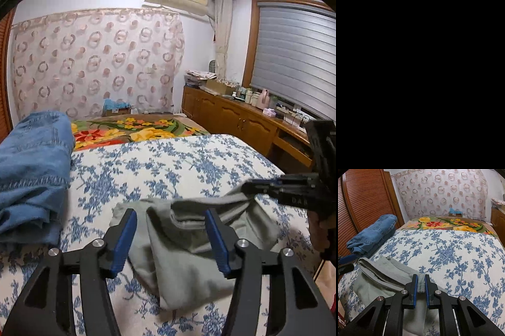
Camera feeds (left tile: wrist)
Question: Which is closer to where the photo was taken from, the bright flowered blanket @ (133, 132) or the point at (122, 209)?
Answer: The point at (122, 209).

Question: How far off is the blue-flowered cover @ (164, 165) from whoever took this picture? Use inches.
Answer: Roughly 13.4in.

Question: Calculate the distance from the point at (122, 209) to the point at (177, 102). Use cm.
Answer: Roughly 228.7cm.

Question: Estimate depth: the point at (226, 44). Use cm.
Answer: Roughly 161.3cm.

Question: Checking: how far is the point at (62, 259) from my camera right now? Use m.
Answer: Roughly 0.060m.

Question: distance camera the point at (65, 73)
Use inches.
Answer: Roughly 53.3in.

